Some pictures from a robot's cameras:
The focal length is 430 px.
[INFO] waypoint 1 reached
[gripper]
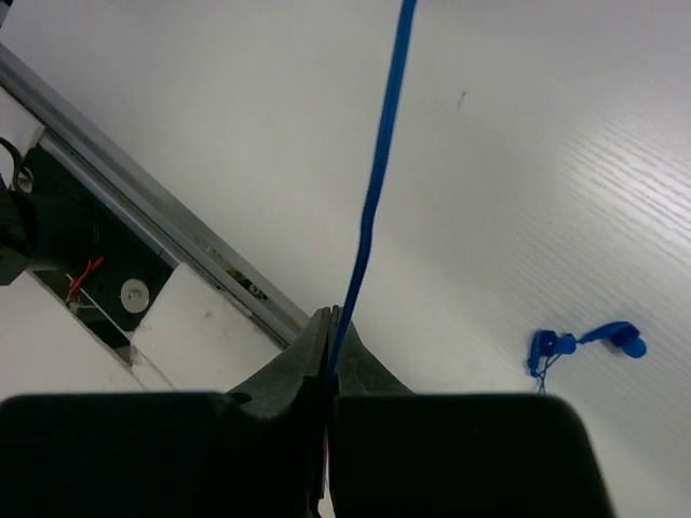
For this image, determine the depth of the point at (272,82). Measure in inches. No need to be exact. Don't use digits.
thirteen inches
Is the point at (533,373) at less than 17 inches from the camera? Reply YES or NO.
YES
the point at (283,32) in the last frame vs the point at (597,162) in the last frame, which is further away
the point at (283,32) in the last frame
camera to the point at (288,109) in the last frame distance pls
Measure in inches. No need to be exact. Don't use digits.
thirteen inches
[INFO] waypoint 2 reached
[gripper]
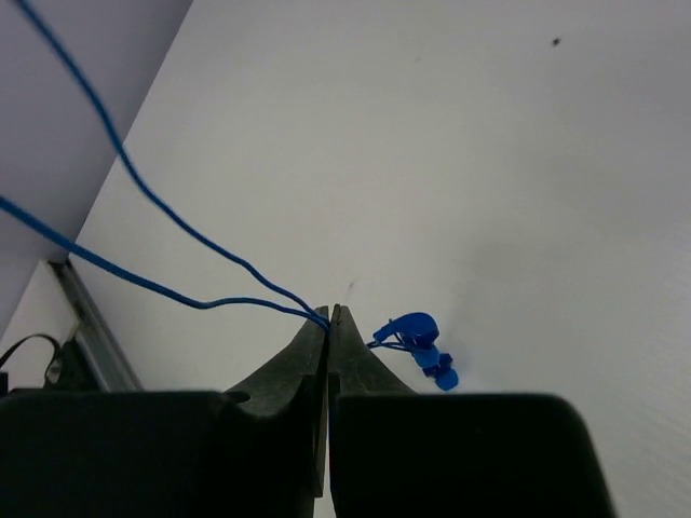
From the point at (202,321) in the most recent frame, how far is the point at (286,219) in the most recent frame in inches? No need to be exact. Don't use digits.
five inches
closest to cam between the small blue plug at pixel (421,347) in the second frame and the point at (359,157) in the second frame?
the small blue plug at pixel (421,347) in the second frame
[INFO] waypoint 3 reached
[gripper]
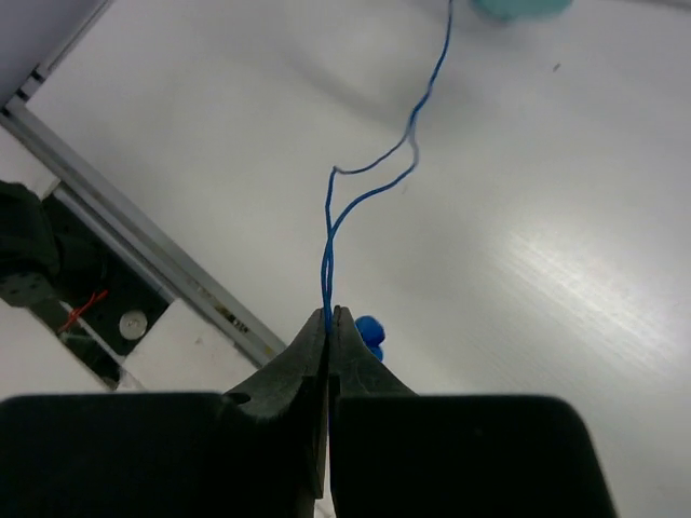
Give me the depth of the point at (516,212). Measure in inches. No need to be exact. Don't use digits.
fifteen inches
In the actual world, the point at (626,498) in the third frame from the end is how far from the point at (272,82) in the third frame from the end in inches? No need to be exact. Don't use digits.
fourteen inches
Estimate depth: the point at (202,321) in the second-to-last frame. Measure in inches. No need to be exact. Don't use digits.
fourteen inches
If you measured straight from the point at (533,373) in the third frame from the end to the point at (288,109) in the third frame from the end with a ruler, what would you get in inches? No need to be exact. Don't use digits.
ten inches
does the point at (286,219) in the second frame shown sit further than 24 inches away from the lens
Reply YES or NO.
NO
